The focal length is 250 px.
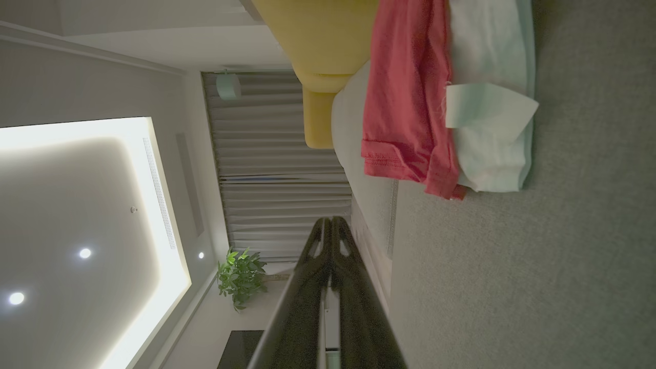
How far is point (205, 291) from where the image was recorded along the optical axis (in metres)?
3.663

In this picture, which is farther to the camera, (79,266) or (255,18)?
(79,266)

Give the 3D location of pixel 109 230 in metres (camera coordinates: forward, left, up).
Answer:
(2.366, 2.100, -0.246)

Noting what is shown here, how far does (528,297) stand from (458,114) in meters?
0.116

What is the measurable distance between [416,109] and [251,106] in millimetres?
3728

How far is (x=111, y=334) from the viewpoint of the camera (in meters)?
2.332

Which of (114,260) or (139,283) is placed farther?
(139,283)

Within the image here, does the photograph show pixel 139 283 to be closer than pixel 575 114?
No

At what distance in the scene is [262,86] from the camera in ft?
11.190

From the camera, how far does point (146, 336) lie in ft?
8.789

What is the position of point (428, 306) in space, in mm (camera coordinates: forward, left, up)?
(269, -107, -109)

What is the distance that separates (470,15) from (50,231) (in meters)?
2.755

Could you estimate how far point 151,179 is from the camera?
113.49 inches

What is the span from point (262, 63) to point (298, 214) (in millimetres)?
2157

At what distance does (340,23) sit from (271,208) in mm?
3612

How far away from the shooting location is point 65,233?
1918 mm

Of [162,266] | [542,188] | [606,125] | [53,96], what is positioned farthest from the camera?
[162,266]

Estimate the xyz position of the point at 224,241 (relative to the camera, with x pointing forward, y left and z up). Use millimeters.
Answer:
(4116, 1704, -602)

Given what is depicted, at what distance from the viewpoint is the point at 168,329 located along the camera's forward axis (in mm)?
2965

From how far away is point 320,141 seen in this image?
2.859 meters

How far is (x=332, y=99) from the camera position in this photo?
8.595 ft

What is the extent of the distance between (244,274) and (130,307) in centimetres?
124.9

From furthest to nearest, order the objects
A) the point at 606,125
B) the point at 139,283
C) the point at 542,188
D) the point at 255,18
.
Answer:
1. the point at 139,283
2. the point at 255,18
3. the point at 542,188
4. the point at 606,125
